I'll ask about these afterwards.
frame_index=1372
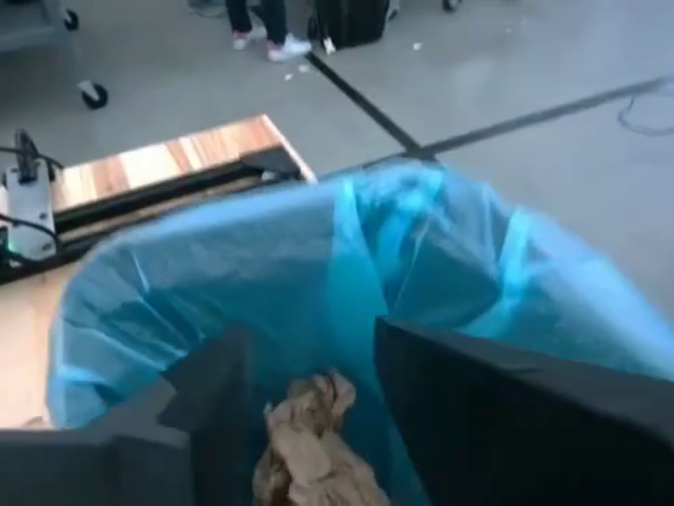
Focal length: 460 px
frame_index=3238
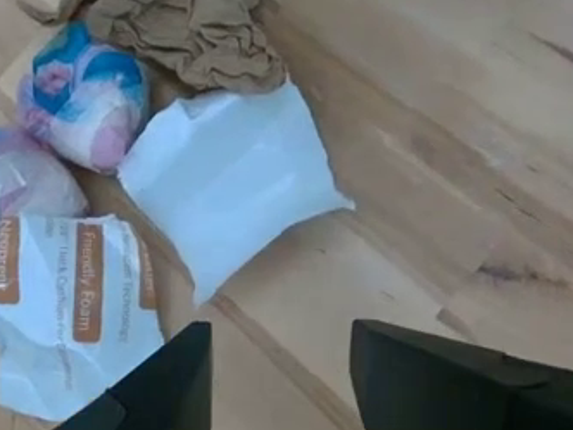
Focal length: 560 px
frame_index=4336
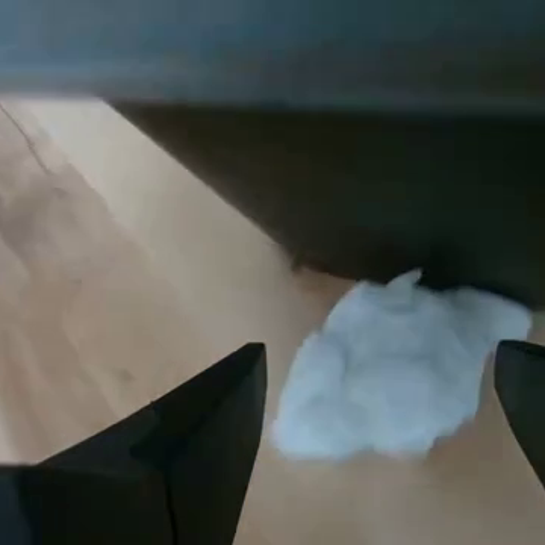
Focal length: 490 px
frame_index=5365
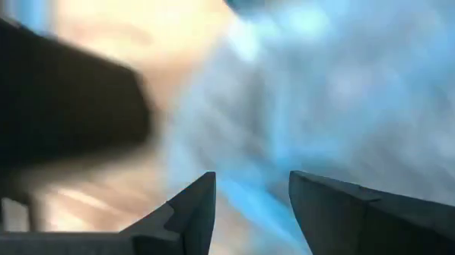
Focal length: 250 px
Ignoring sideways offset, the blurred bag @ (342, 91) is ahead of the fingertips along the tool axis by 0.15 m.
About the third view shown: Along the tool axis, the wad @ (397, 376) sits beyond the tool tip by 0.02 m.
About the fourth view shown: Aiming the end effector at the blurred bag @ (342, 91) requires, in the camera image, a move up.
